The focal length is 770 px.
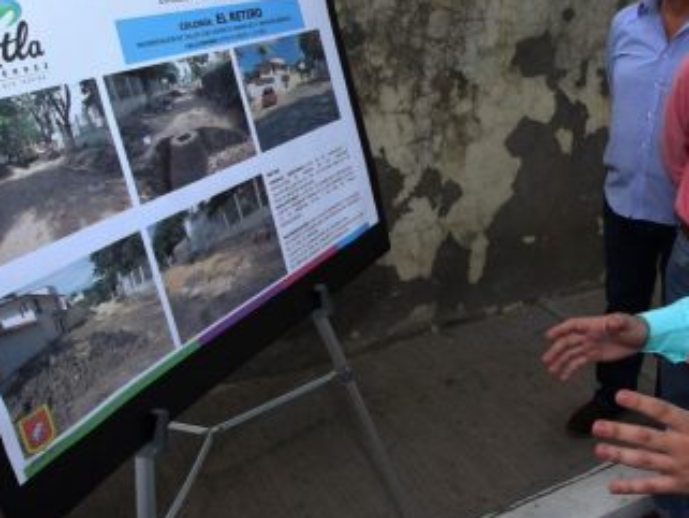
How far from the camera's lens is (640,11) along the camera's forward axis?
2.69m

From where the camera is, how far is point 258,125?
5.87 feet

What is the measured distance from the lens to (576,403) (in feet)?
10.8

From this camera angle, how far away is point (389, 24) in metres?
3.43

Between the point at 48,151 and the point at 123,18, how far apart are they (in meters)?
0.31

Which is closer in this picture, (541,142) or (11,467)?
(11,467)

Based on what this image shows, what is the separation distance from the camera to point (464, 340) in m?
3.89

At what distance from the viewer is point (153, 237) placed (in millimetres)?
1518

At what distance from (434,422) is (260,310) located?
1636 millimetres

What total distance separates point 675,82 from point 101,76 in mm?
1753

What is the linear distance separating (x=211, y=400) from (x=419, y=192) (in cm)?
137

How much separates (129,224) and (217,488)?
1.72 meters

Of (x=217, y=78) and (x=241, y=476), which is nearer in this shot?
(x=217, y=78)

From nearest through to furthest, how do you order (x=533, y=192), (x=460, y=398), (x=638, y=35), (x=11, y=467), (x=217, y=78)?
(x=11, y=467) → (x=217, y=78) → (x=638, y=35) → (x=460, y=398) → (x=533, y=192)

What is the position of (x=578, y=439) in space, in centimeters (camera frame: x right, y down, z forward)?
(96, 74, 305)

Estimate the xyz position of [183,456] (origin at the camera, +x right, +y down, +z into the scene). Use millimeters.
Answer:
(-626, 781, 3129)

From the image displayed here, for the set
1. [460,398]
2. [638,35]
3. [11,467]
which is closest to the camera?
[11,467]

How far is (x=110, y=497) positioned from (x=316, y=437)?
798 mm

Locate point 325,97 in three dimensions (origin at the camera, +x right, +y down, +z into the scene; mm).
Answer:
(-45, -417, 2019)

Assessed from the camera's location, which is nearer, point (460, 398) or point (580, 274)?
point (460, 398)

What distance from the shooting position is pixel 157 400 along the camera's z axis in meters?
1.56

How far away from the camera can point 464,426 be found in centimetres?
320

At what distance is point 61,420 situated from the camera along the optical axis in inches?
54.4
